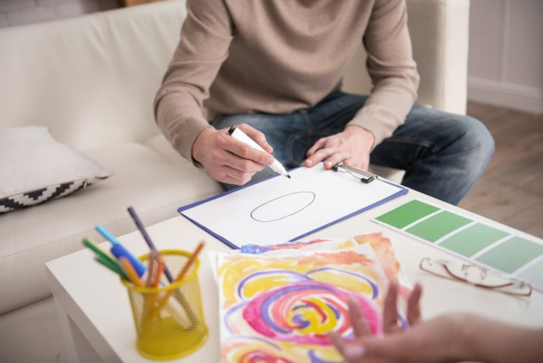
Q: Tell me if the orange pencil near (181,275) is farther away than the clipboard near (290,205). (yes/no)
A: No
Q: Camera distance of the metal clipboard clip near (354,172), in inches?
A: Approx. 58.9 in
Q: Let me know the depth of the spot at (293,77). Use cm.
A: Approx. 185.6 cm
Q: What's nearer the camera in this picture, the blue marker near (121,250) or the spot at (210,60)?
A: The blue marker near (121,250)
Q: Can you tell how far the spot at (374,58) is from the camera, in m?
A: Approx. 1.936 m
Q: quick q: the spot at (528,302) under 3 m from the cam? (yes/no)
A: Yes
